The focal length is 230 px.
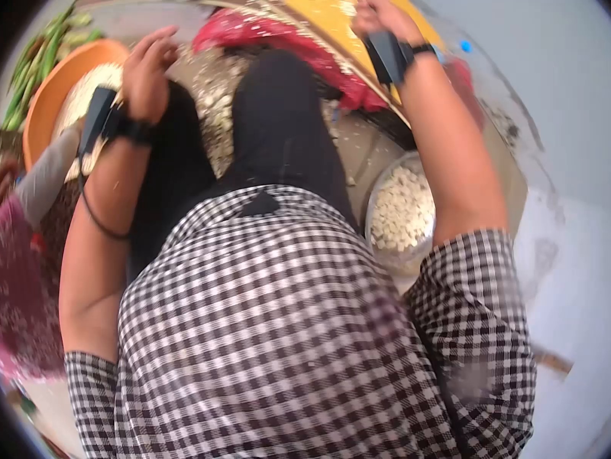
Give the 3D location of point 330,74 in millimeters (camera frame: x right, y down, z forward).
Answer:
(60, -414, 521)

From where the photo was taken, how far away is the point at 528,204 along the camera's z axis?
157.5 centimetres

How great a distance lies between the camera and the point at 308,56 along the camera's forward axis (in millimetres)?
486

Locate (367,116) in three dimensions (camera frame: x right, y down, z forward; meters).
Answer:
(0.250, -0.468, 0.858)

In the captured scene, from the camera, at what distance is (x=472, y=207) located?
19.7 cm

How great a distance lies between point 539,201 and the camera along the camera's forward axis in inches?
56.53

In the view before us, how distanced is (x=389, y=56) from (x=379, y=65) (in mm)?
17

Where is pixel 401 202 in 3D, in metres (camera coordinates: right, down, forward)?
(0.406, -0.116, 0.926)

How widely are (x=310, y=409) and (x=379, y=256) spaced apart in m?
1.00

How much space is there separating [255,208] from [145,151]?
0.15 metres

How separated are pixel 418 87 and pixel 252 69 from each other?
293 millimetres

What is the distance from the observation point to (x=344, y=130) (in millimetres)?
830

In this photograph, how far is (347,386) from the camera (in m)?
0.12

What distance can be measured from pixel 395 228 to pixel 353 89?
63.8 cm

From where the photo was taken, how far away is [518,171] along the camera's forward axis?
1.47 m

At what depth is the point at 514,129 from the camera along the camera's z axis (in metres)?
1.04

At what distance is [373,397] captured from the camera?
0.359 feet
